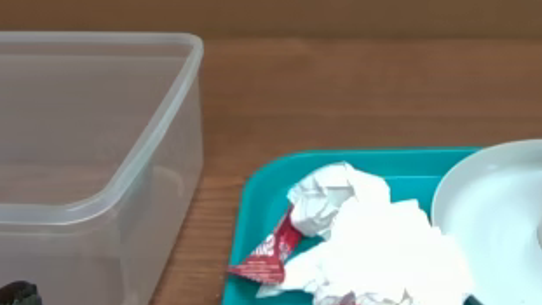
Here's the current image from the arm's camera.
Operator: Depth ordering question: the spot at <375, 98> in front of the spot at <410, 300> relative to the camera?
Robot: no
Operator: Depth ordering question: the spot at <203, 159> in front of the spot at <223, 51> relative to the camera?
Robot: yes
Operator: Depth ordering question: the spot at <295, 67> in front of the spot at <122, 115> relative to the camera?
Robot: no
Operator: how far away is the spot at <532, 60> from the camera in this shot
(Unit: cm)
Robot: approximately 53.5 cm
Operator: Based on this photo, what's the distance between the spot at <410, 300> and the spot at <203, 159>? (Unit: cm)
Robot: approximately 20.2 cm
